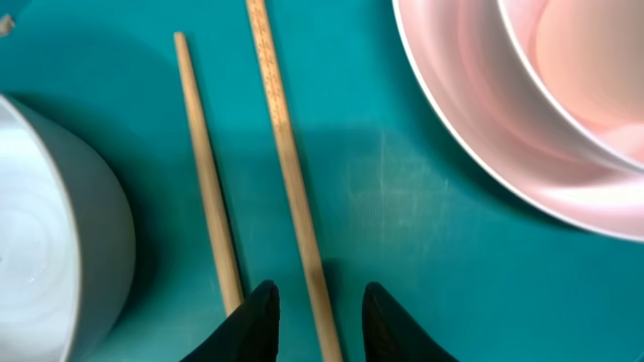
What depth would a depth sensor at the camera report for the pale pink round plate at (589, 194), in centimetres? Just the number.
11.8
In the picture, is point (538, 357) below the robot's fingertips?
yes
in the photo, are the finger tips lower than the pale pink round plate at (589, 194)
yes
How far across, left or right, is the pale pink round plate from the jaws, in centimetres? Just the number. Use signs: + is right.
9.9
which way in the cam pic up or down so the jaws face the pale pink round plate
up
